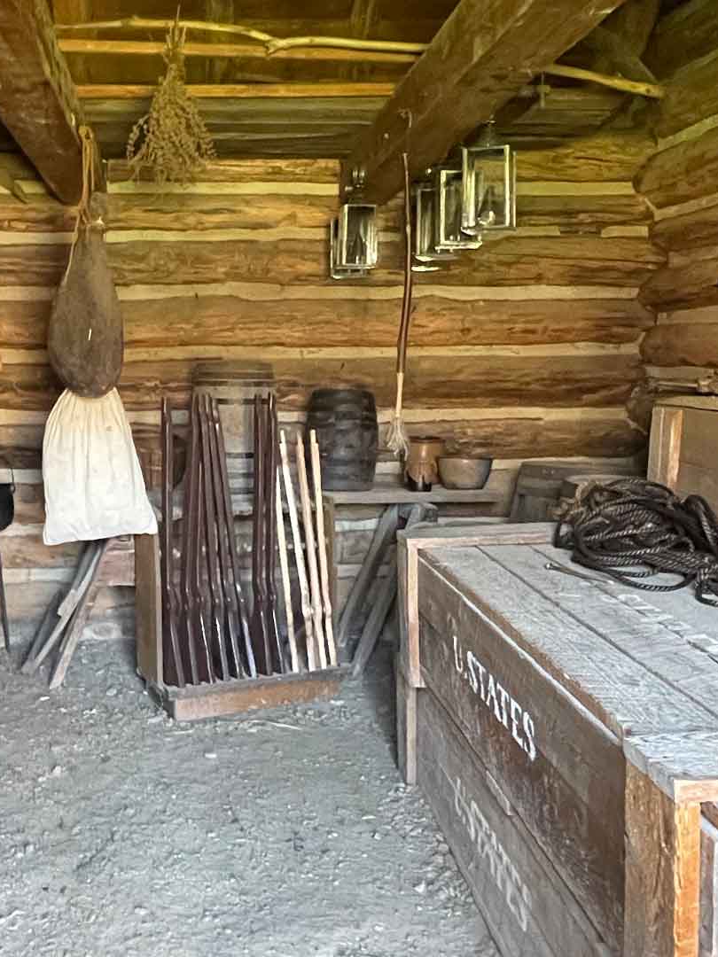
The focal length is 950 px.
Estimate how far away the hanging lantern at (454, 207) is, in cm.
359.8
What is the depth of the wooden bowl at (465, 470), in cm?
453.5
